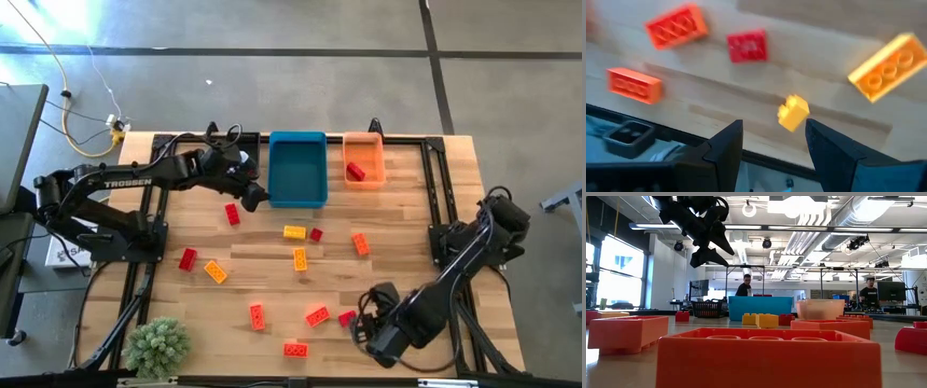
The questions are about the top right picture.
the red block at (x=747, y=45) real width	0.044 m.
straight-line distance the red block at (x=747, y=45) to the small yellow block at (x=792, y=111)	0.089 m.
